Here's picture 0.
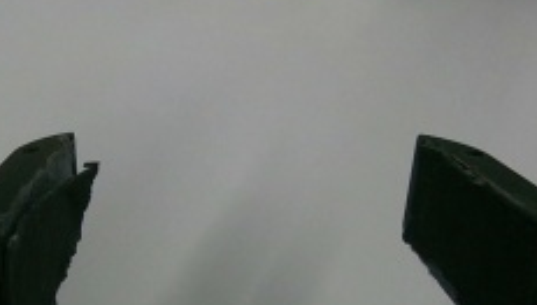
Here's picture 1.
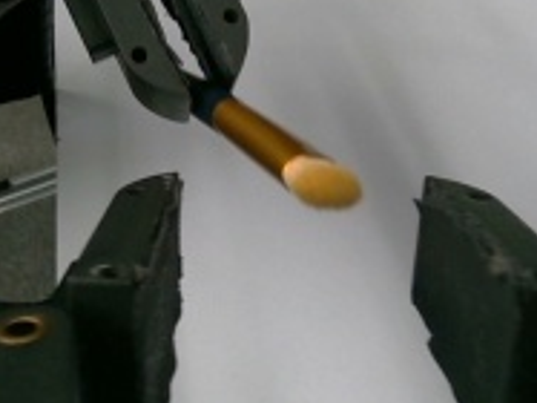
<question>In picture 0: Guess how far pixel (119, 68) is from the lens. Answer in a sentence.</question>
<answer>Pixel (119, 68) sits about 0.23 m away.</answer>
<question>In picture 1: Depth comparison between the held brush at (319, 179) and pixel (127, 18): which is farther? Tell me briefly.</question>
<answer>pixel (127, 18)</answer>
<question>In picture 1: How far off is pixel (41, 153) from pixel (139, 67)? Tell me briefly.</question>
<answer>~1.20 m</answer>
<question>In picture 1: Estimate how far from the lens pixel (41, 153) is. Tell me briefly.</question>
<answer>Somewhere near 1.24 m.</answer>
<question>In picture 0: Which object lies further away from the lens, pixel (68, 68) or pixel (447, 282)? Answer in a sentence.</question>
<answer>Pixel (68, 68) is further.</answer>
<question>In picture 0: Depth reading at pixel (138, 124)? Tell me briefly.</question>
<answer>Around 0.22 m.</answer>
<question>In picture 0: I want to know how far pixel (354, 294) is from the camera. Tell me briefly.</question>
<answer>About 0.19 m.</answer>
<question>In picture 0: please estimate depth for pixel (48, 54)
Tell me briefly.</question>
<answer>About 0.23 m.</answer>
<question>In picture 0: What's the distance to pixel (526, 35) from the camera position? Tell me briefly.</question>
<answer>About 0.30 m.</answer>
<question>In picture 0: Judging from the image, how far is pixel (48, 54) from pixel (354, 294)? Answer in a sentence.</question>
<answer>That's roughly 0.17 m.</answer>
